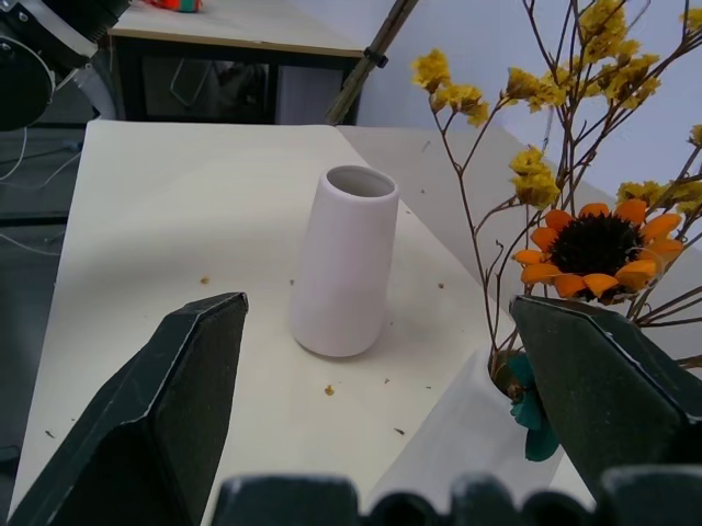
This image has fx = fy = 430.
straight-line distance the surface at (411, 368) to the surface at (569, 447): 0.284 meters
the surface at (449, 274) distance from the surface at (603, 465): 0.408 meters
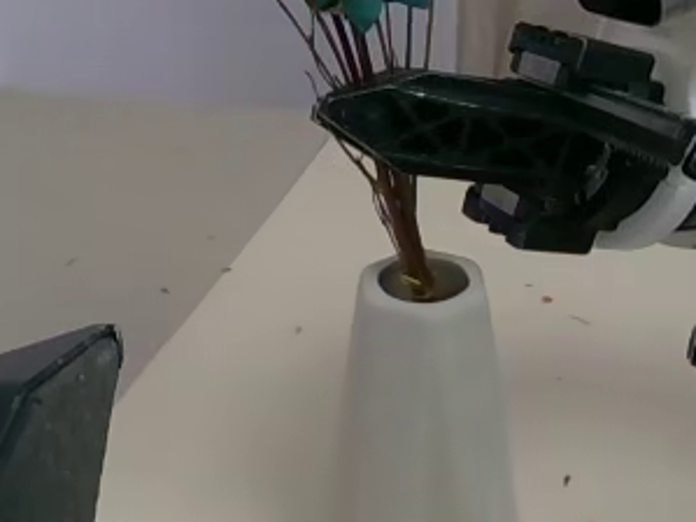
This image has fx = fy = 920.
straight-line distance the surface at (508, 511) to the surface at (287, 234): 0.343 meters
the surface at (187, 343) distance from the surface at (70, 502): 0.444 meters
